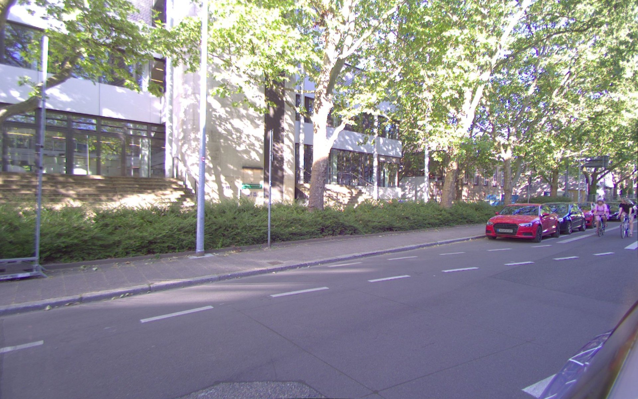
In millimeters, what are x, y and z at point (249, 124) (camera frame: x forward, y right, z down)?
(17938, -3558, -3734)

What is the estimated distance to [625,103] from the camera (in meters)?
26.6

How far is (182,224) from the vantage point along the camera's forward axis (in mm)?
8345

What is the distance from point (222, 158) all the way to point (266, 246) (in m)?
9.07

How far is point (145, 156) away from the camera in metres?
20.0

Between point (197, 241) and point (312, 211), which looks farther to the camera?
point (312, 211)

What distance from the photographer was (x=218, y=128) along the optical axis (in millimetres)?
16803

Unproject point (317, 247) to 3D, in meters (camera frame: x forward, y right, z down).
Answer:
(9.44, 0.09, 1.43)

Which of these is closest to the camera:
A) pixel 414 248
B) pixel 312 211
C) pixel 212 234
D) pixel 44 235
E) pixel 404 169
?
pixel 44 235

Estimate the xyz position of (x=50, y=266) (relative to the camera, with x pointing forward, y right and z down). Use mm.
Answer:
(6287, -5039, 1290)

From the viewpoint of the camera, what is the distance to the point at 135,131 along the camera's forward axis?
23.3 meters

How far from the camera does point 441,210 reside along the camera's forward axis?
1628 cm

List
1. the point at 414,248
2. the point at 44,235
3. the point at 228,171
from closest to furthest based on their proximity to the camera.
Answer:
the point at 44,235
the point at 414,248
the point at 228,171

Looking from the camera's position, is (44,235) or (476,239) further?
(476,239)

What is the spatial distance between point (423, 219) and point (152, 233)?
36.5 feet

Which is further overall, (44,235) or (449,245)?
(449,245)

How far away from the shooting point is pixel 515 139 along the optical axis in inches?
962

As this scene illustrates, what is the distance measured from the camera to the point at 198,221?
794cm

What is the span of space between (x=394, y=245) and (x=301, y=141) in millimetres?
12703

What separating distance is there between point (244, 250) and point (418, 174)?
38211 mm

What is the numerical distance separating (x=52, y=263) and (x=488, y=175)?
50.9 m

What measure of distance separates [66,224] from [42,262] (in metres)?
0.93

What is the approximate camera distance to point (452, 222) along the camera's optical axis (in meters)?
16.1
